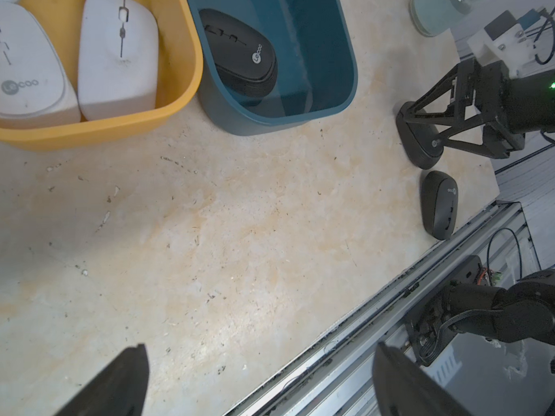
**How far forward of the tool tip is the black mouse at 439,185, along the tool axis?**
30.4 cm

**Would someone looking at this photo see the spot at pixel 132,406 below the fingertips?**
Yes

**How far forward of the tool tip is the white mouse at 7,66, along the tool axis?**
13.2 cm

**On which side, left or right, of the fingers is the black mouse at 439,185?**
Right

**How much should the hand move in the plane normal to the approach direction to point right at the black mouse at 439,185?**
27.7 cm to the right and 7.7 cm down

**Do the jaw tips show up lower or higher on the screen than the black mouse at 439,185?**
Lower

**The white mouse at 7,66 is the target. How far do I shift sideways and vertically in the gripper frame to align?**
15.9 cm to the left and 8.0 cm up

